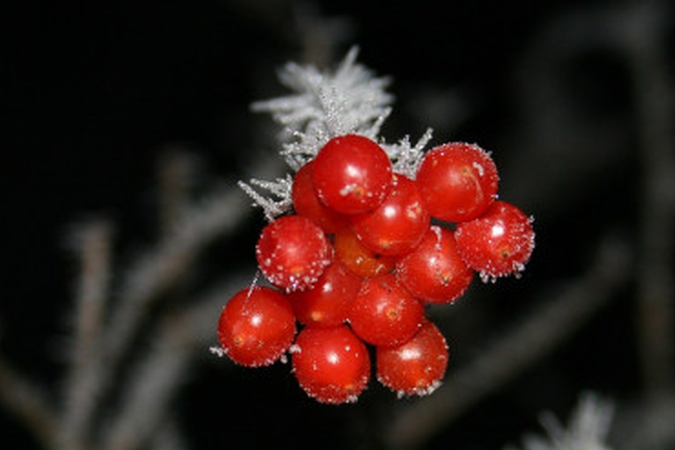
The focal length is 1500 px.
Measured from the camera, point (90, 361) is 262 mm away.
The red berry seen at (353, 173) appears at a camera distance of 164 mm.
Looking through the camera, the cluster of red berries is about 179 mm away.
The depth of point (325, 357) is 178 mm.
In this image, the depth of point (387, 286) is roughly 177 mm.
Point (444, 272) appears at a camera distance of 176 mm.
A string stretched from the cluster of red berries seen at (373, 266) to the red berry seen at (353, 173) would measure 18 mm.
